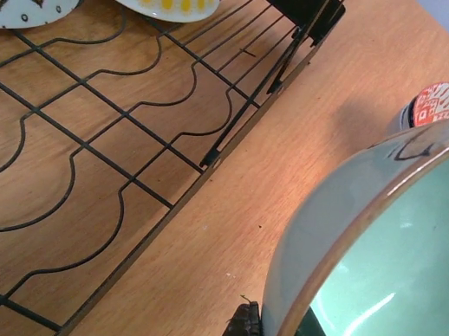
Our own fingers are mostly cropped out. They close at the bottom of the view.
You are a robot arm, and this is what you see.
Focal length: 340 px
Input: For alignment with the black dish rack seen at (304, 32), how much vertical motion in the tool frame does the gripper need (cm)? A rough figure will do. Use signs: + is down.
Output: -8
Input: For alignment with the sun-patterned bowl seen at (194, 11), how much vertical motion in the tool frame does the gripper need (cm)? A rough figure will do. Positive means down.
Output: -9
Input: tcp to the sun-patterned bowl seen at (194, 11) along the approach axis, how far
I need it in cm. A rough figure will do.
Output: 26
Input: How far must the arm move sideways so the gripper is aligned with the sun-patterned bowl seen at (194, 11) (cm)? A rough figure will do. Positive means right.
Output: -7
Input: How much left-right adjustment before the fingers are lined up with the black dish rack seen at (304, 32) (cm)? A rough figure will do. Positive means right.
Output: 2
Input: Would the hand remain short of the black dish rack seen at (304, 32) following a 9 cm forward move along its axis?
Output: Yes
